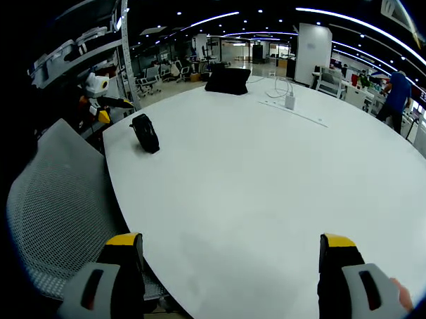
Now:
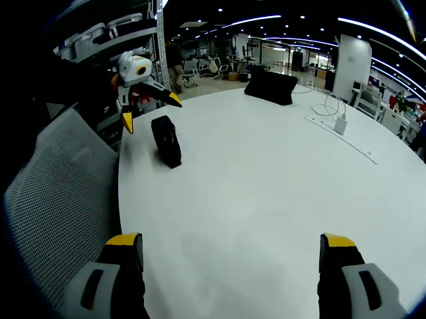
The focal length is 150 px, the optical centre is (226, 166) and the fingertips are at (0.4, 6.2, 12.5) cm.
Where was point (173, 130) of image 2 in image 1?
[151, 124]
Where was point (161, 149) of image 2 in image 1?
[142, 141]
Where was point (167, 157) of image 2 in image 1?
[148, 146]
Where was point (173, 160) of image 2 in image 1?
[153, 148]
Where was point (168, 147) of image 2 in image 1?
[148, 139]
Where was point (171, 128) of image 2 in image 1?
[149, 122]
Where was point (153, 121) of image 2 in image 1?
[133, 120]
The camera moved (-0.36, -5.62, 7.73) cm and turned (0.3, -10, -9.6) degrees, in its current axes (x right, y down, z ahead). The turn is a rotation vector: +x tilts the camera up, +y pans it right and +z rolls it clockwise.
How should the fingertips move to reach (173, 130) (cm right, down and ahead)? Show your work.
Same point in image 1: (151, 124)
Lens distortion: too large to triangulate
Depth by eye: about 28.0 cm
Right of the camera: about -10.5 cm
Down from the camera: about -7.2 cm
From the fingertips = (right, down, depth) - fingertips = (-10.5, -7.2, 28.0) - (0.4, 6.2, 12.5) = (-10.9, -13.4, 15.5) cm
Between the fingers? no
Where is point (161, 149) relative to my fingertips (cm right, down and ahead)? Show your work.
Same point in image 1: (142, 141)
Lens distortion: too large to triangulate
Depth by eye: about 27.2 cm
Right of the camera: about -12.7 cm
Down from the camera: about -3.4 cm
From the fingertips = (right, down, depth) - fingertips = (-12.7, -3.4, 27.2) - (0.4, 6.2, 12.5) = (-13.1, -9.6, 14.7) cm
Between the fingers? no
